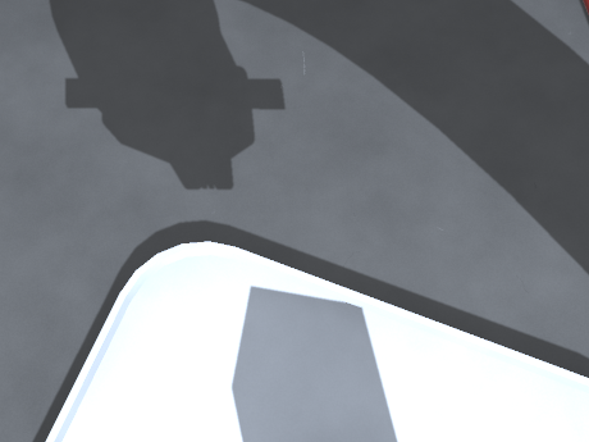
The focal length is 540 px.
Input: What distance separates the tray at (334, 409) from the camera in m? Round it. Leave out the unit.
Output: 0.23
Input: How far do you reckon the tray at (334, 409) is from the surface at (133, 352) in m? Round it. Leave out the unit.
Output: 0.09
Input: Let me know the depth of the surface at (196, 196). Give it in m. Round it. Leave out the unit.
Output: 0.27
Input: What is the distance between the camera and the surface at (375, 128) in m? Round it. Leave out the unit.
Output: 0.29
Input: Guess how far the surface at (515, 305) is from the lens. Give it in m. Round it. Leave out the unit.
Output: 0.26
